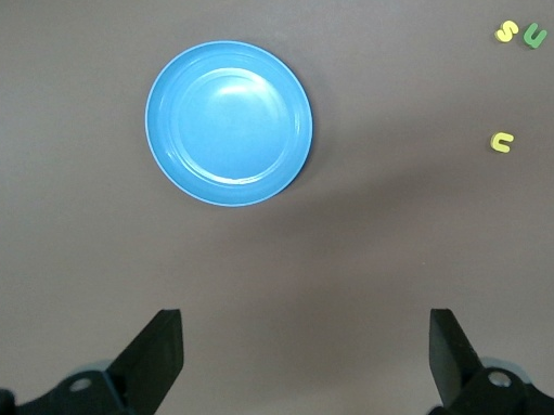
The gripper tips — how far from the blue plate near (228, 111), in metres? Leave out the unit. 0.39
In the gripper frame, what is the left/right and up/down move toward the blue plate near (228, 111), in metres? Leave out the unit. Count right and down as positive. [-0.12, -0.09]
